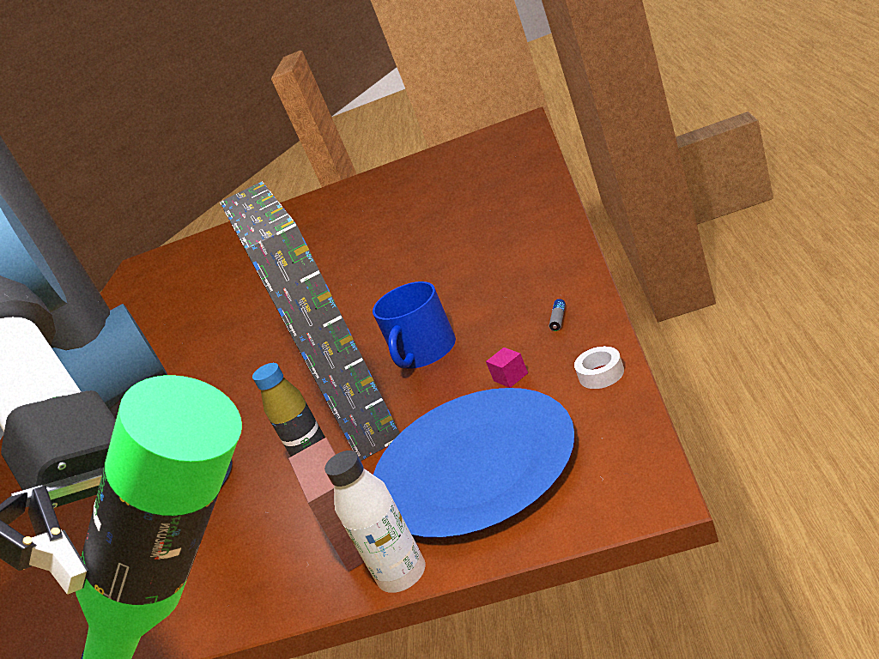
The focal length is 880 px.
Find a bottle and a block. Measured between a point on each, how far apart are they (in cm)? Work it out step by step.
Bottle: pixel (287, 409), depth ~ 93.1 cm
Block: pixel (506, 367), depth ~ 97.2 cm
Offset across the image ~ 24.0 cm
Depth offset = 97.2 - 93.1 = 4.1 cm
Distance = sqrt(offset across the image**2 + depth offset**2) = sqrt(24.0**2 + 4.1**2) = 24.3 cm
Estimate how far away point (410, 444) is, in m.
0.942
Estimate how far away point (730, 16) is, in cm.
416.1
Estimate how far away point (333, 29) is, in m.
5.339
